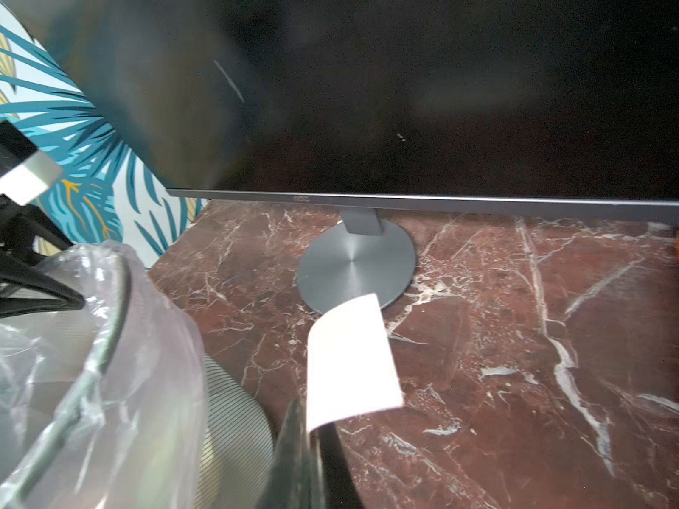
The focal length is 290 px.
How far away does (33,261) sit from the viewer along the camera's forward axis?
24.6 centimetres

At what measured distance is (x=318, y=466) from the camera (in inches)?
2.67

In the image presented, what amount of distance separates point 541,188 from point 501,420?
21.8 cm

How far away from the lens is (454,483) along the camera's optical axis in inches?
11.29

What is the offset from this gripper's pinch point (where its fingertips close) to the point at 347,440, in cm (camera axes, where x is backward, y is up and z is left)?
(-23.5, -14.7, -1.8)

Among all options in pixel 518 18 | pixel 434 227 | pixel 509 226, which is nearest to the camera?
pixel 518 18

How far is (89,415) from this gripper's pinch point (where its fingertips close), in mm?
114

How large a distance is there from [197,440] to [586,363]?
368 millimetres

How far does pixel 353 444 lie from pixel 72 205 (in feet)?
2.399

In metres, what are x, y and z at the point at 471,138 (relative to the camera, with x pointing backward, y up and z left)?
(-0.211, 0.076, -0.090)

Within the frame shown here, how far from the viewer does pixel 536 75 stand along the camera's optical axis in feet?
0.560

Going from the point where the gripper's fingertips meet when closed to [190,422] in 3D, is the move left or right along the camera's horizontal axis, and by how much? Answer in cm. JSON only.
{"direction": "left", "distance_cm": 8.5}

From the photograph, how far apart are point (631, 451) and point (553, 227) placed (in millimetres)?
251

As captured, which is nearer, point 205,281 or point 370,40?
point 370,40

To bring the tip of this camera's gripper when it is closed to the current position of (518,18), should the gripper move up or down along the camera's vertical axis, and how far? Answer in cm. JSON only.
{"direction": "up", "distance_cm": 16.1}

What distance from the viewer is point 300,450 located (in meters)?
0.071

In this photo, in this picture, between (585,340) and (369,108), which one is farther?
(585,340)

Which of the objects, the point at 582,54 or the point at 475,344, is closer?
the point at 582,54

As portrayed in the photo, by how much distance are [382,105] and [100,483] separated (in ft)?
0.873

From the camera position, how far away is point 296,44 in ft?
0.681

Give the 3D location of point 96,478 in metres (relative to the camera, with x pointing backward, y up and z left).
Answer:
(-0.121, -0.097, 0.113)

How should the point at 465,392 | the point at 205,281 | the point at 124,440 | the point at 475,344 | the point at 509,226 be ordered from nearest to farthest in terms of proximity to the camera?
the point at 124,440, the point at 465,392, the point at 475,344, the point at 509,226, the point at 205,281

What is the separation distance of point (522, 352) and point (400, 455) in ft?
0.560

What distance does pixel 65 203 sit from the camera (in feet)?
1.853

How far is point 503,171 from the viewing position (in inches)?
8.72

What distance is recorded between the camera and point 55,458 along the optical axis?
0.112m

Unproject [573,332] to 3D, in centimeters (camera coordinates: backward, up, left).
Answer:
(-34.2, -7.9, -24.9)
